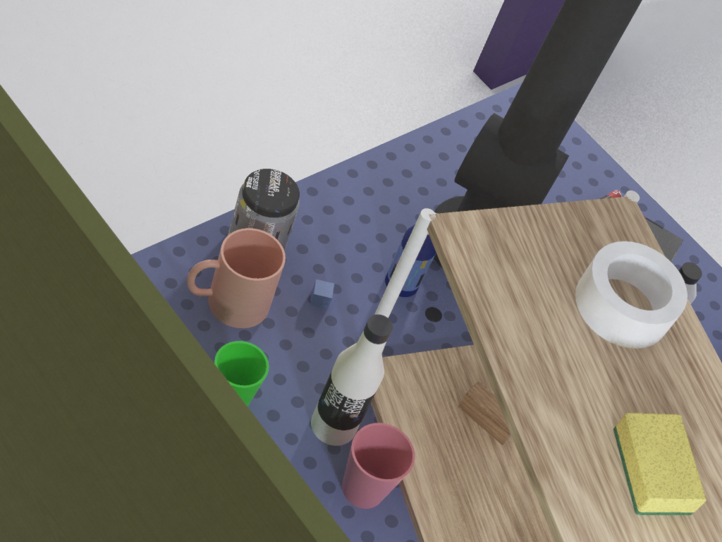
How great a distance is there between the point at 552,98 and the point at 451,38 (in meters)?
1.578

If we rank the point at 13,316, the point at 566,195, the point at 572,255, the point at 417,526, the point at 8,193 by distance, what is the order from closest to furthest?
the point at 8,193 → the point at 13,316 → the point at 572,255 → the point at 417,526 → the point at 566,195

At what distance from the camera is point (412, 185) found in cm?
184.3

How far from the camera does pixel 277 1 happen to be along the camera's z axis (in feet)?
9.827

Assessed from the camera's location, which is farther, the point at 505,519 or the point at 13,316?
the point at 505,519

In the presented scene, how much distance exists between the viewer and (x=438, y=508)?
150.5 cm

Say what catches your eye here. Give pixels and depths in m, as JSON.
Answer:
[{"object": "coin", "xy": [433, 314], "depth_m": 1.703}, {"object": "bottle", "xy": [352, 384], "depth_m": 1.431}]

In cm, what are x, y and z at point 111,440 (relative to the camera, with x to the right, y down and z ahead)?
(-21.9, 14.8, 106.2)

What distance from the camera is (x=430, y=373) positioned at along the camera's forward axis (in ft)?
5.327

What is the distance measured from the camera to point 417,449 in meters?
1.548

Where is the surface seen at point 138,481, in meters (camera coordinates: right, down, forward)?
(-0.192, 0.182, 1.050)

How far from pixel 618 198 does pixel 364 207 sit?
0.450m

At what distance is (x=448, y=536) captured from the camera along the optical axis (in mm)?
1485

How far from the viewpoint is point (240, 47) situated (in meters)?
2.864

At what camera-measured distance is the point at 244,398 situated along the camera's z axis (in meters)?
1.485

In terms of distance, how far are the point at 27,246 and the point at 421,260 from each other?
0.711 m

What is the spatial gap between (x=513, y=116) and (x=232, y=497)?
2.735 ft

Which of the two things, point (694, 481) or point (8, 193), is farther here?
point (694, 481)
